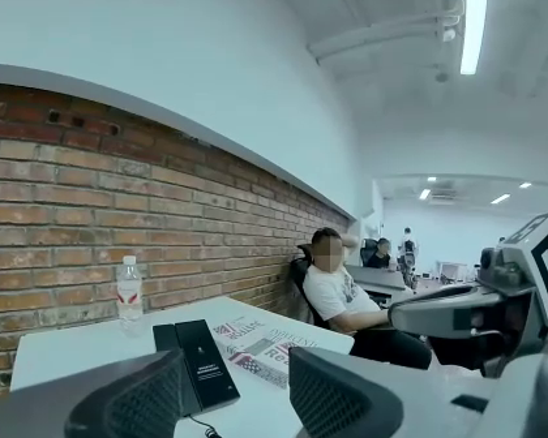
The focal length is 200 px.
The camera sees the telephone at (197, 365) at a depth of 26.9cm.
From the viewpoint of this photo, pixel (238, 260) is 97.6cm away.
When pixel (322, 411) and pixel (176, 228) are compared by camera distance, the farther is pixel (176, 228).
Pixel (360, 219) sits 301.1cm from the camera.
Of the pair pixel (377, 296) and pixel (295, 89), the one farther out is pixel (377, 296).
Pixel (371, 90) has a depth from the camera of 254.1cm.
